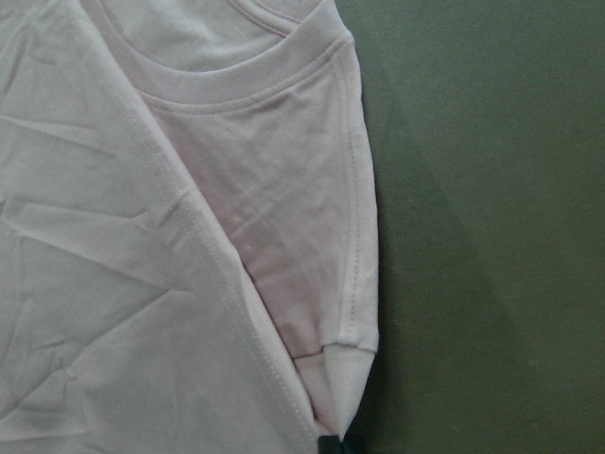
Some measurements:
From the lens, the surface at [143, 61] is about 21.9 centimetres away.
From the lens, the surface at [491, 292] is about 18.4 centimetres away.
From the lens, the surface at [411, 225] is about 19.1 centimetres away.
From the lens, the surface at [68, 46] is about 22.6 centimetres away.
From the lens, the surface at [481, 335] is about 18.4 centimetres away.
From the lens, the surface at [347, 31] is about 19.9 centimetres away.
